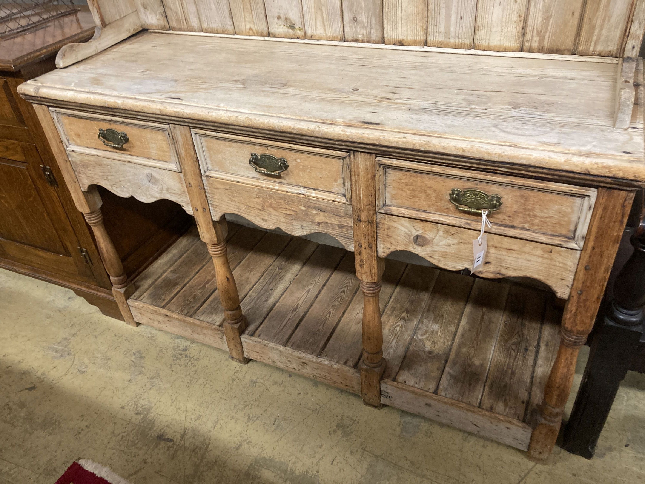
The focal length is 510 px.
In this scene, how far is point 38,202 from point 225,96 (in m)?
1.12

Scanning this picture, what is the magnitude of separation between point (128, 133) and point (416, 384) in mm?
1203

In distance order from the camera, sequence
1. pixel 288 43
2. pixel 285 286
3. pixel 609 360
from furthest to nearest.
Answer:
pixel 285 286
pixel 288 43
pixel 609 360

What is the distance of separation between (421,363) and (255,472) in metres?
0.66

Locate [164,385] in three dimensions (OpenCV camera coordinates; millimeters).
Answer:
(-604, 547, 1961)

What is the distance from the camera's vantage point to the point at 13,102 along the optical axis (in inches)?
69.0

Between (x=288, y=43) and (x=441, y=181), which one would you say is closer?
(x=441, y=181)

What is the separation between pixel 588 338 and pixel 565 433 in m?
0.40

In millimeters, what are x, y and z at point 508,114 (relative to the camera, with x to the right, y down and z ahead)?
(427, -293, 1175)

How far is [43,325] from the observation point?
227cm

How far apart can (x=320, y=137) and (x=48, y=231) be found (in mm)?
1473

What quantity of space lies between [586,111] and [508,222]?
0.31 m

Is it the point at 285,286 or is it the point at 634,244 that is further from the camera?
the point at 285,286

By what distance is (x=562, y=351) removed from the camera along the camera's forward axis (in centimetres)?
133

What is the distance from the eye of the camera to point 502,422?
157 centimetres

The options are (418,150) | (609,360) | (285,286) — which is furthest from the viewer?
(285,286)

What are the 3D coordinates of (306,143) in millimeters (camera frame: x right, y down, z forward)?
(-40, -243, 1263)

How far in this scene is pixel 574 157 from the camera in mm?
1010

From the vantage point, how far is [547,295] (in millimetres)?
1977

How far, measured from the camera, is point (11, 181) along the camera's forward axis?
2.04 meters

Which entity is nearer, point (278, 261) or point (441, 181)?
point (441, 181)

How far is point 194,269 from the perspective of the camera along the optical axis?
7.45ft

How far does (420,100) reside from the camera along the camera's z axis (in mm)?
1268
